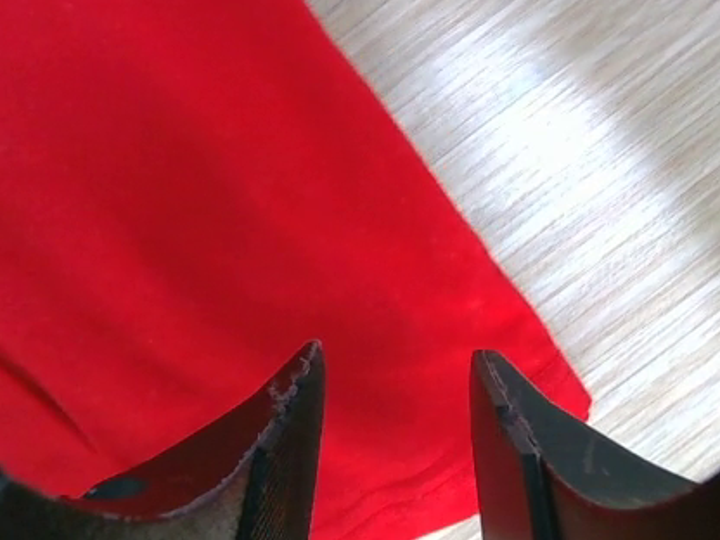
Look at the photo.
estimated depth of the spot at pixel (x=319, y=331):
185 mm
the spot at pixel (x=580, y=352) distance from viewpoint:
195 mm
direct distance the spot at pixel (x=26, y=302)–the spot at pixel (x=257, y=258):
57 mm
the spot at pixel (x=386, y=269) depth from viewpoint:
182 mm
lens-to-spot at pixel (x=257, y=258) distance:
178 mm
